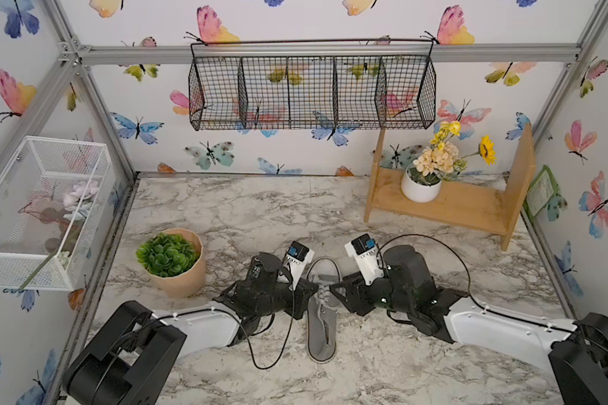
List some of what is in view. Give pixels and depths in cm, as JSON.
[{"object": "grey canvas sneaker", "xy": [321, 320], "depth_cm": 89.2}, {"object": "wooden shelf rack", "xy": [494, 205], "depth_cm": 106.5}, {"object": "flowers in white pot", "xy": [442, 160], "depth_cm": 92.4}, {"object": "green plant in terracotta pot", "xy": [175, 257], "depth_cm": 90.5}]
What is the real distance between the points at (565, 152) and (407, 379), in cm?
70.5
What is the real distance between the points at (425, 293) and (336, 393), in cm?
30.9
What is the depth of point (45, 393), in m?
0.88
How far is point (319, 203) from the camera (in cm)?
116.5
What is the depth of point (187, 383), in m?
0.85
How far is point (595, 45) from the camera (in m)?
0.92
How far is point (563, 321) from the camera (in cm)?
50.6
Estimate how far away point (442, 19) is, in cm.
92.4
